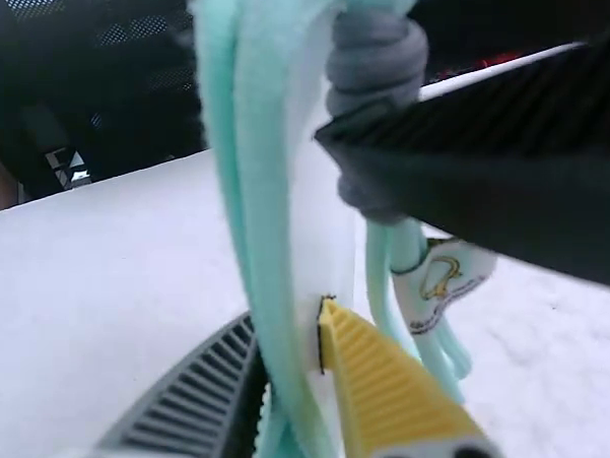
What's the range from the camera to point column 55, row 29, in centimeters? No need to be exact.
47

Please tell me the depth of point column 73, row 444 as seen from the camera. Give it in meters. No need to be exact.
0.24

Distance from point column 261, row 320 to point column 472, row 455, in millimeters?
49

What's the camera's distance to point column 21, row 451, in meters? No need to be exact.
0.24

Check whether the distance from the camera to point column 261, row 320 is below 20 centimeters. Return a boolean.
True

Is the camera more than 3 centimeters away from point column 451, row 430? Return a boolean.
True

